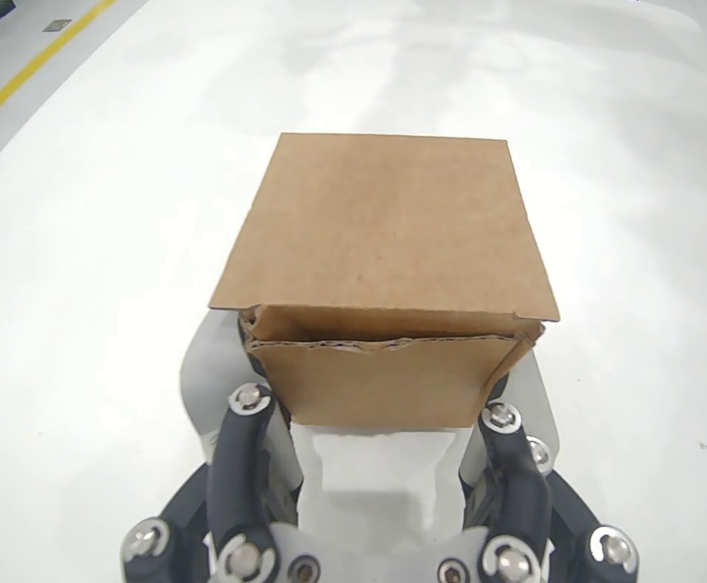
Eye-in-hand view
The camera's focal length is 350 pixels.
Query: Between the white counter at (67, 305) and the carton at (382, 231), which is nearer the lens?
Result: The carton.
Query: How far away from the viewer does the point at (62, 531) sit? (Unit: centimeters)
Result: 13.6 centimeters.
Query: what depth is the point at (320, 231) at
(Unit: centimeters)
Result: 9.8 centimeters.
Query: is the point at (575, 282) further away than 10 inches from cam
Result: No.
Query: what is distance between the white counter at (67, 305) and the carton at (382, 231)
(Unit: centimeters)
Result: 19.1 centimeters.
